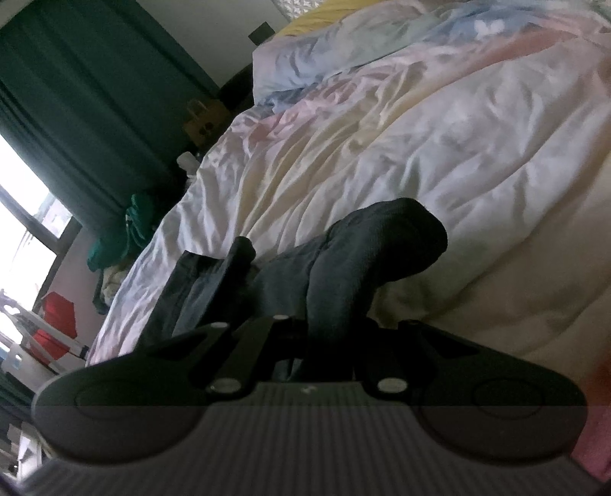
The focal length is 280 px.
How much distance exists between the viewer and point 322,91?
0.573m

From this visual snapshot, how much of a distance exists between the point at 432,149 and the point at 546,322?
0.207 meters

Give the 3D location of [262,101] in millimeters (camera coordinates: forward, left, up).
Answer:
(826, 158, 437)

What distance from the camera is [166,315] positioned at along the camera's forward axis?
39.2cm

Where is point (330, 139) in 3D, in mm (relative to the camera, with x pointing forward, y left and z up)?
(423, -29, 154)

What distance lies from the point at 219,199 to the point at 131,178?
134.7 centimetres

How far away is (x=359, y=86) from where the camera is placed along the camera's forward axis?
1.607ft

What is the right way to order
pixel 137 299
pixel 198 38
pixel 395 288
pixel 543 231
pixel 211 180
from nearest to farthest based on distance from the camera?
pixel 543 231, pixel 395 288, pixel 137 299, pixel 211 180, pixel 198 38

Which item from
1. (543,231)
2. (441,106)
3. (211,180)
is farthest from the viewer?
(211,180)

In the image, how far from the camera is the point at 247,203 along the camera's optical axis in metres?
0.466

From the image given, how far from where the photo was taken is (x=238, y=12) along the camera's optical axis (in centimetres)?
116.9

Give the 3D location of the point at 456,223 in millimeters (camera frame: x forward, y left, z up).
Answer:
(210, -117, 12)

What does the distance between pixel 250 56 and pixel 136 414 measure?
186.9 cm

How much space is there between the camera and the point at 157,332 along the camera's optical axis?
0.384 m

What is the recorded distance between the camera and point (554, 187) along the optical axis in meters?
0.155

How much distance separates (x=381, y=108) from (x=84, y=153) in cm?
174.5

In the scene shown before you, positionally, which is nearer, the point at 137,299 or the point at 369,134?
the point at 369,134

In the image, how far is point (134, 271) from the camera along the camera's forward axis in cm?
58.5

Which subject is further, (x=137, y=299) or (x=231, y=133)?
(x=231, y=133)

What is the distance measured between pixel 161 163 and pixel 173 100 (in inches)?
18.42

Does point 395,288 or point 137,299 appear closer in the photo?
point 395,288

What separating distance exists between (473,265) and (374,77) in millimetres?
444

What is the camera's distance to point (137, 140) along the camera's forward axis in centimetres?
149.0
